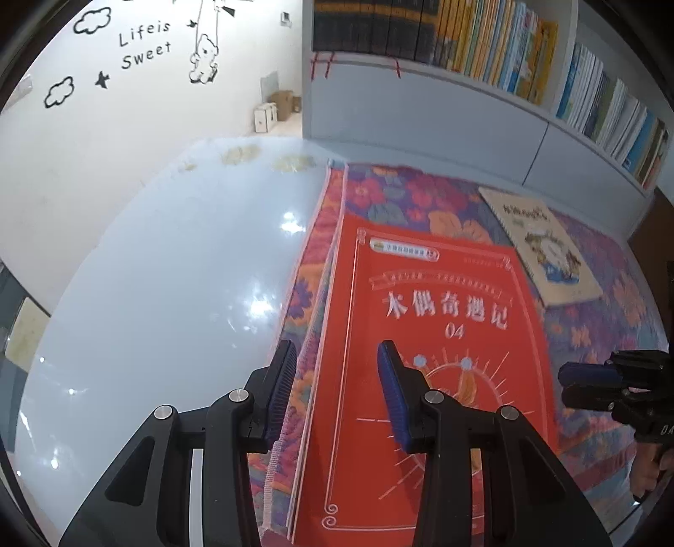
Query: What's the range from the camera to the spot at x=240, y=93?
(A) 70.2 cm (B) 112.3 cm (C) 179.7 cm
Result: (C)
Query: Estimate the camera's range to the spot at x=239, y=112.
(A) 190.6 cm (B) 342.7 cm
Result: (A)
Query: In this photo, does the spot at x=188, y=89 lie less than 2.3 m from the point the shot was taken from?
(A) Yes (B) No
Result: (A)
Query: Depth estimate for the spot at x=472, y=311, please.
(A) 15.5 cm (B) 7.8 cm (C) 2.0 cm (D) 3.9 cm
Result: (A)
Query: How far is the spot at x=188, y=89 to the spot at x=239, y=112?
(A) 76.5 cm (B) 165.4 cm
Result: (A)
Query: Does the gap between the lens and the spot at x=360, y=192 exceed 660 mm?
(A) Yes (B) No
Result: (B)
